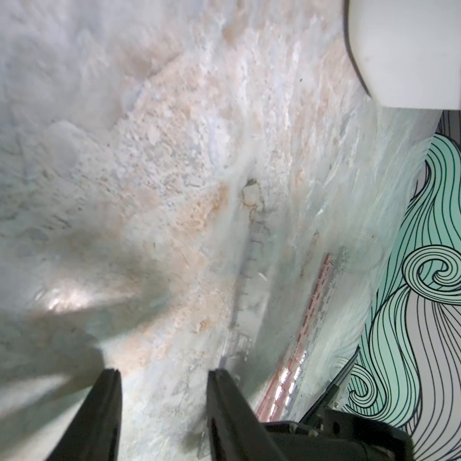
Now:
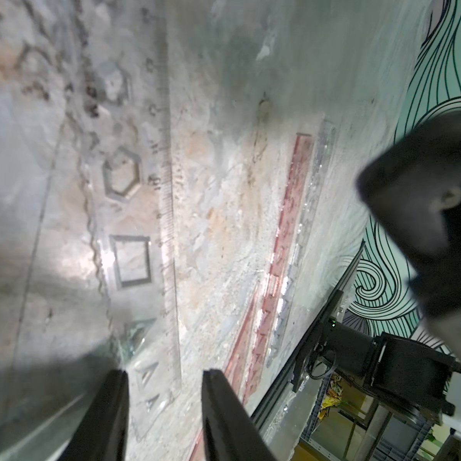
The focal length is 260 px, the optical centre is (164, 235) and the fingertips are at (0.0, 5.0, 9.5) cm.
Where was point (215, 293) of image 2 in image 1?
[271, 339]
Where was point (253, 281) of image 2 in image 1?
[288, 342]
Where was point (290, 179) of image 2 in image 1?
[319, 278]
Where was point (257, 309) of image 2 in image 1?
[285, 365]
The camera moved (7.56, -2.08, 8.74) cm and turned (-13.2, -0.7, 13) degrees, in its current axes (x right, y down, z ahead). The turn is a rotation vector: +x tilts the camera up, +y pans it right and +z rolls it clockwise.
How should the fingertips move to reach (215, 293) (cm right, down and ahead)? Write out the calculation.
Same point in image 1: (271, 339)
Lens distortion: small
Corrected for the turn = (271, 339) rotated by (13.2, 0.7, -13) degrees = (282, 250)
Parallax in x = 282 - 215 = 67 px
Pixels from centre = 282 - 164 = 118 px
Depth = (focal length · move right - pixels from centre · move ahead) / parallax = (260 · 7.56 - 118 · 8.74) / 67 = (1965.6 - 1031.32) / 67 = 934.28 / 67 = 13.9 cm
Right of the camera ≈ 2.8 cm
Down from the camera ≈ 2.9 cm
From the fingertips = (right, down, depth) - fingertips = (2.8, 2.9, 13.9) - (0.0, 5.0, 9.5) = (2.8, -2.1, 4.4) cm
Between the fingers? no
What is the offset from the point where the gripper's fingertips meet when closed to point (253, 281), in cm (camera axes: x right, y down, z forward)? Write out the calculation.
Same point in image 1: (288, 342)
Lens distortion: small
Corrected for the turn = (288, 342) rotated by (13.2, 0.7, -13) degrees = (299, 249)
Parallax in x = 299 - 253 = 46 px
Pixels from centre = 299 - 164 = 135 px
Depth = (focal length · move right - pixels from centre · move ahead) / parallax = (260 · 7.56 - 135 · 8.74) / 46 = (1965.6 - 1179.9) / 46 = 785.7 / 46 = 17.1 cm
Right of the camera ≈ 5.9 cm
Down from the camera ≈ 2.8 cm
From the fingertips = (right, down, depth) - fingertips = (5.9, 2.8, 17.1) - (0.0, 5.0, 9.5) = (5.9, -2.2, 7.6) cm
Between the fingers? no
